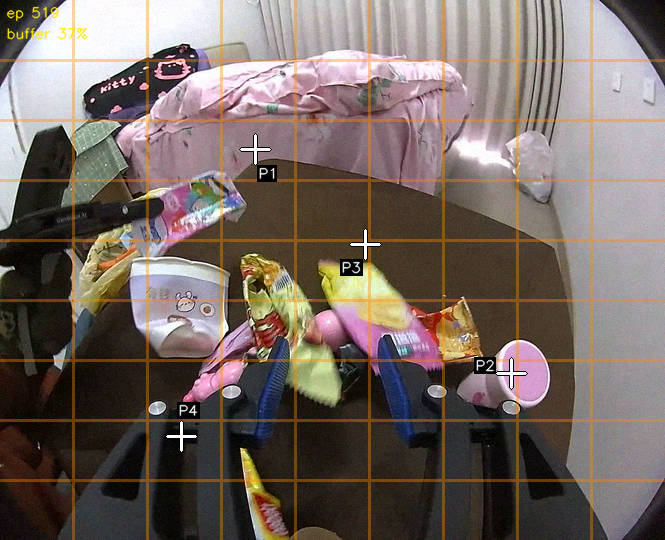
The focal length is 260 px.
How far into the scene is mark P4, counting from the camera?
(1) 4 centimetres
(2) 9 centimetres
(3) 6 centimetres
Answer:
3
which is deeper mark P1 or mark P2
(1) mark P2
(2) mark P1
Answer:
2
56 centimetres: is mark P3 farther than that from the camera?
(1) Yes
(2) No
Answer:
2
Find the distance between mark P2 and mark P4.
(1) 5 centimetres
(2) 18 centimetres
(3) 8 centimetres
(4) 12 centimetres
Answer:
2
